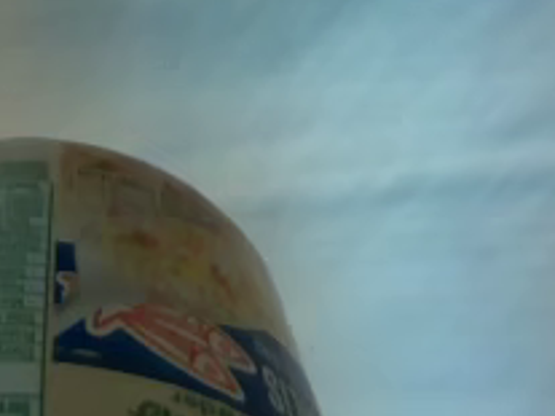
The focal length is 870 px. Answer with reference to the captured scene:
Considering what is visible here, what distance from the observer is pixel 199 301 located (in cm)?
8.6

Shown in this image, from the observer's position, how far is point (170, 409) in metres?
0.073

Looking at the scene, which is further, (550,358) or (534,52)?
(550,358)

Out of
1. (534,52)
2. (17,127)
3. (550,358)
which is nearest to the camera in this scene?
(534,52)

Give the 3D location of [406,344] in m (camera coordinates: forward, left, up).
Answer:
(0.272, -0.035, -0.040)

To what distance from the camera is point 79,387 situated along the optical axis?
0.070 meters

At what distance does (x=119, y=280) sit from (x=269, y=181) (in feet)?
0.465

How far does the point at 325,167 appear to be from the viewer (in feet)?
0.711

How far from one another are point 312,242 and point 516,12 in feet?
0.272

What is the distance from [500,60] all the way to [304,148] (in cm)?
4.6

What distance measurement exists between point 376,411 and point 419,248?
0.088 m

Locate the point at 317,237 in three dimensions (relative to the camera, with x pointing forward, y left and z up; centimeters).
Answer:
(23.8, -0.9, -0.8)

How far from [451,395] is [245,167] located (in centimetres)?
11.6

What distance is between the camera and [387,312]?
261 mm

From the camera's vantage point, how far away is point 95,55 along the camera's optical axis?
0.633 feet

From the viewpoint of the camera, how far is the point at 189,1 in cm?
18.1

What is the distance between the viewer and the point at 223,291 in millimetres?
90

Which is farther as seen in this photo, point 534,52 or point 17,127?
point 17,127

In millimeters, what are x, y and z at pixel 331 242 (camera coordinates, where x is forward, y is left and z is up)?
(239, -12, -9)

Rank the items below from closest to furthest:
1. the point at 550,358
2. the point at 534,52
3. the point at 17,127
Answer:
the point at 534,52 → the point at 17,127 → the point at 550,358

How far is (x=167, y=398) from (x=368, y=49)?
12.8 centimetres

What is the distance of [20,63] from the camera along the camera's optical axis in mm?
196
